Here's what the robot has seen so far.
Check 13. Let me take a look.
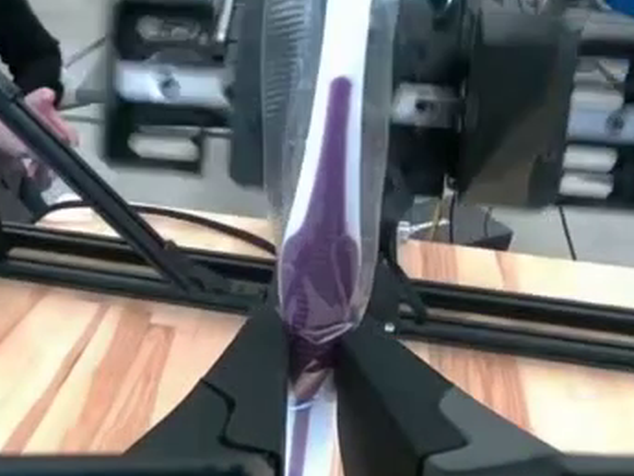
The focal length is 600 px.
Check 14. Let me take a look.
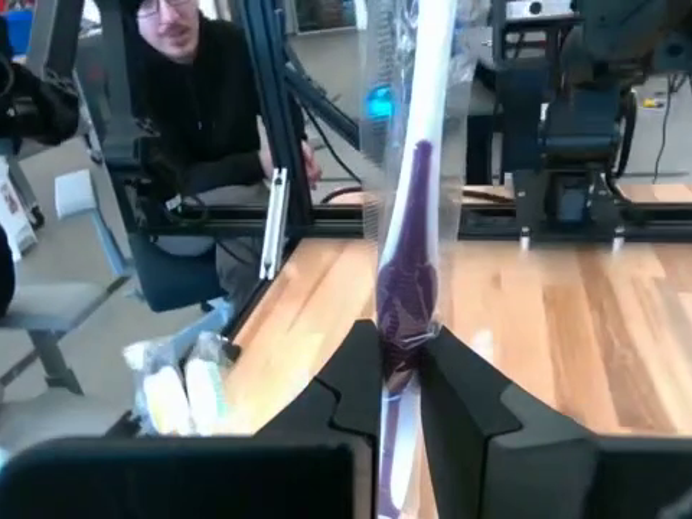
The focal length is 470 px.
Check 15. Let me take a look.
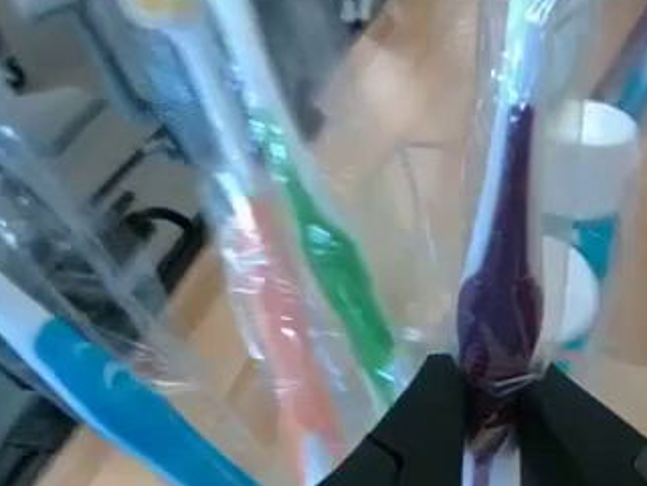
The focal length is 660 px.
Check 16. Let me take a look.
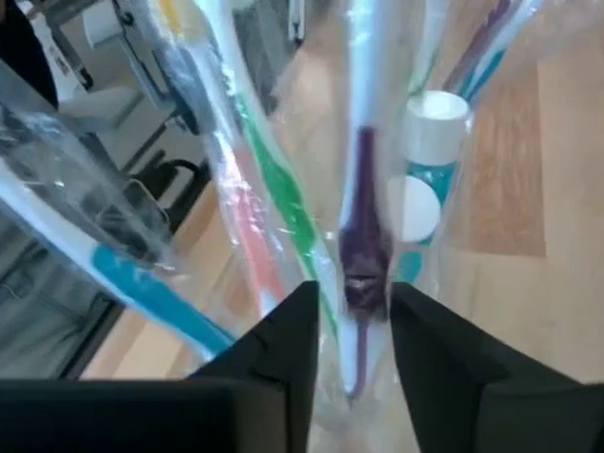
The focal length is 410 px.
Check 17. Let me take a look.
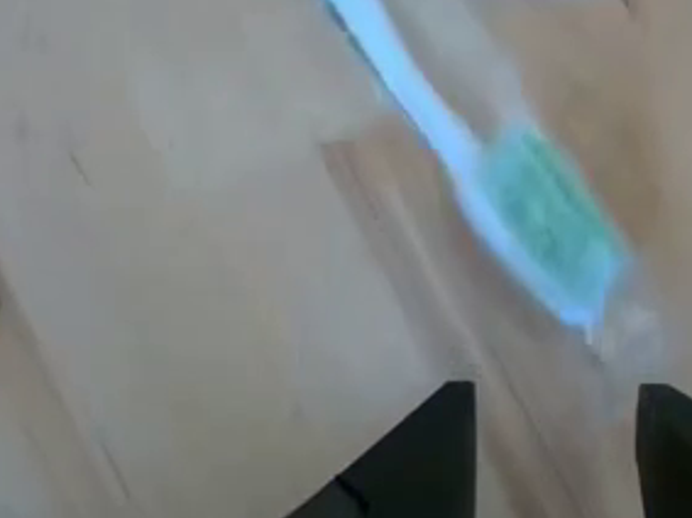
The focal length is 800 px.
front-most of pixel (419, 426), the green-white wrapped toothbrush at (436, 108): pixel (419, 426)
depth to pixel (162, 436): 118 millimeters
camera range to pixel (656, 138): 135 millimeters
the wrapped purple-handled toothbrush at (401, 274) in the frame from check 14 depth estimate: 94 millimeters
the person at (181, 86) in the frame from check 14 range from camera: 1059 millimeters
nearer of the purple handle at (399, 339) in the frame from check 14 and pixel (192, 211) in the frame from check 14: the purple handle at (399, 339) in the frame from check 14
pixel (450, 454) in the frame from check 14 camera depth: 74 millimeters
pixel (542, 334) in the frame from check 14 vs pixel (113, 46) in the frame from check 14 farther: pixel (113, 46) in the frame from check 14
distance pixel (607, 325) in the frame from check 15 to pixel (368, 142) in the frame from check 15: 177 millimeters
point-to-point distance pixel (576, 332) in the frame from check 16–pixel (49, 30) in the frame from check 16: 3283 millimeters
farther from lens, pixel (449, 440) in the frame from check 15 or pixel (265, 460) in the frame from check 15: pixel (265, 460) in the frame from check 15
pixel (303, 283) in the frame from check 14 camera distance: 585 millimeters
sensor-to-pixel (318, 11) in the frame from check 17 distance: 137 millimeters
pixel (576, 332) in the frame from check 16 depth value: 168 millimeters
